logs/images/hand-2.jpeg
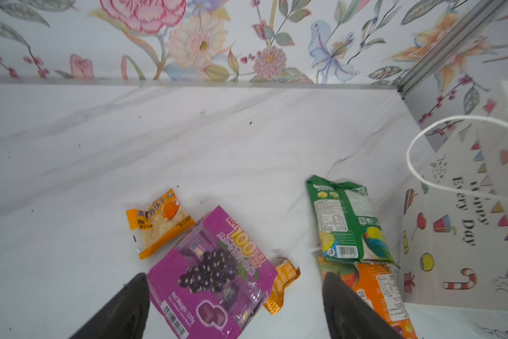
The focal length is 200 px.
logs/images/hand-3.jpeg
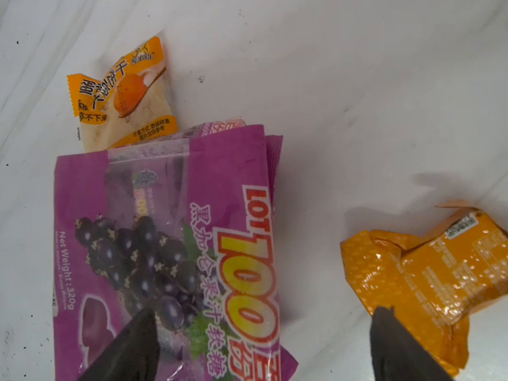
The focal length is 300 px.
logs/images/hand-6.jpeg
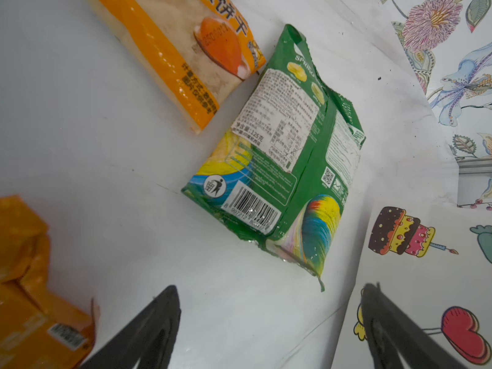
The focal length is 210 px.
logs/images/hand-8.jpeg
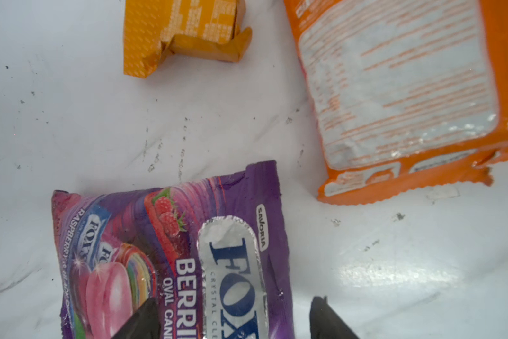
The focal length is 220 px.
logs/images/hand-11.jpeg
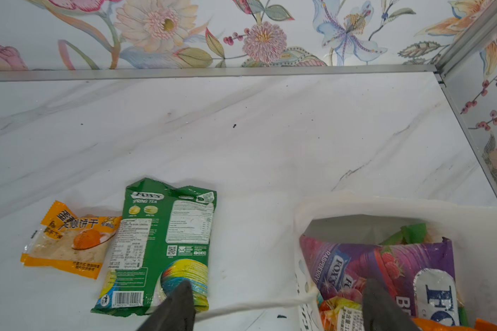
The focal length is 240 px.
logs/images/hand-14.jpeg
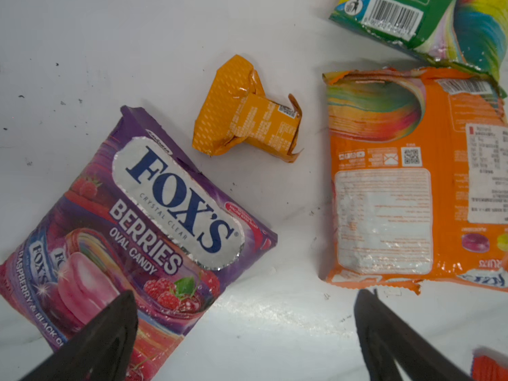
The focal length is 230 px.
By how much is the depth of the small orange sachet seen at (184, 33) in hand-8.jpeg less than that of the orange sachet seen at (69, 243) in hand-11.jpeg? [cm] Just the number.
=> 18.7
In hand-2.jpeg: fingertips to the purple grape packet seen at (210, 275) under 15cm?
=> no
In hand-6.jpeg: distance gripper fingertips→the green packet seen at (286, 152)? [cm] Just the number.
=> 8.2
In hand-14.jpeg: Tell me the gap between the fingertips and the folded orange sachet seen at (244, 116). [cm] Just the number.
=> 11.3
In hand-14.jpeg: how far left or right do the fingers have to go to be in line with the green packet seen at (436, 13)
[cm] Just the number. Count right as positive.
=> 13.2
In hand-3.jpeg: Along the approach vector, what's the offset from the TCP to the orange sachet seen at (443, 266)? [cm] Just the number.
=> 3.8
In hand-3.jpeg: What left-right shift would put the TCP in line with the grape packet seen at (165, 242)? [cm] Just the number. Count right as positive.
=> -4.7
